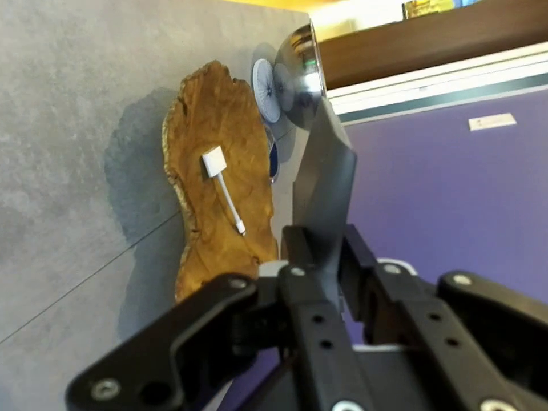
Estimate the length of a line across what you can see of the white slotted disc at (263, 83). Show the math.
Actual size ≈ 9.9 cm
Endpoints: (258, 59), (271, 123)
Size in the image = sqrt((271 - 258)^2 + (123 - 59)^2) = 65 px
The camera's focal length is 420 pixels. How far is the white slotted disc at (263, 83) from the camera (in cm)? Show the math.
Distance = focal length * actual size / size in the image = 420 * 9.9 / 65 = 64.0 cm
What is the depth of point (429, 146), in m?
1.465
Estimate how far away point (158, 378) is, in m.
0.086
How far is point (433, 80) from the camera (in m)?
3.093
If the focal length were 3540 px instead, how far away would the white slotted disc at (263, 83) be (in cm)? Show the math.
Distance = focal length * actual size / size in the image = 3540 * 9.9 / 65 = 539.2 cm
